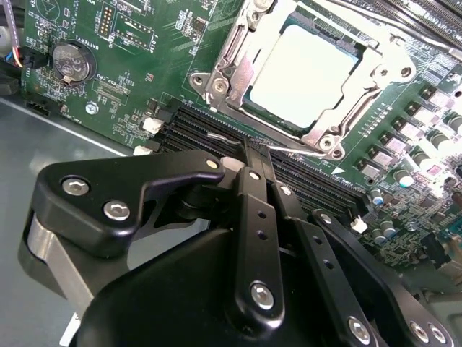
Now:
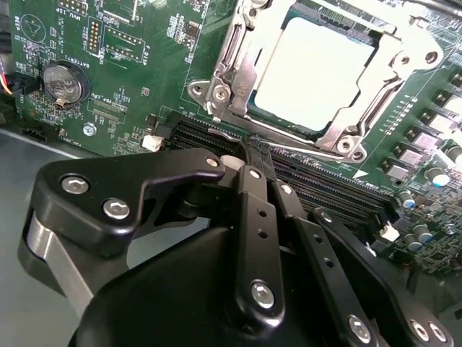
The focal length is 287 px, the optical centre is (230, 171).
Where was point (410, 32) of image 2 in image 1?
[390, 48]
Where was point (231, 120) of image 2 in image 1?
[226, 111]
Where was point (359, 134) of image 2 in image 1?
[340, 134]
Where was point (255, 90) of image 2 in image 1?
[251, 86]
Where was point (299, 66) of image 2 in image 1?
[292, 68]
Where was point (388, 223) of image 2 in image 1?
[358, 217]
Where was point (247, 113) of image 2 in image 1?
[241, 106]
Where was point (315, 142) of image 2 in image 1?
[300, 138]
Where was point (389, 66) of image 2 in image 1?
[370, 76]
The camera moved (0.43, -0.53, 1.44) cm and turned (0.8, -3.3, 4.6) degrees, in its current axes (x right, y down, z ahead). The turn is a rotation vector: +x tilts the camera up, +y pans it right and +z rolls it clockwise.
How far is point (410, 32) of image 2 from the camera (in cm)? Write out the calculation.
Match in image 1: (390, 48)
Lens distortion: small
Corrected for the turn = (390, 48) rotated by (-0.8, 3.3, -4.6) degrees = (401, 35)
Disparity in x = 401 - 410 = -9 px, too small to triangulate
Depth ≈ 12.1 cm
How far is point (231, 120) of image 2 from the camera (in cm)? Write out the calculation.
Match in image 1: (226, 111)
Lens distortion: small
Corrected for the turn = (226, 111) rotated by (-0.8, 3.3, -4.6) degrees = (238, 115)
Disparity in x = 238 - 231 = 7 px, too small to triangulate
Depth ≈ 15.0 cm
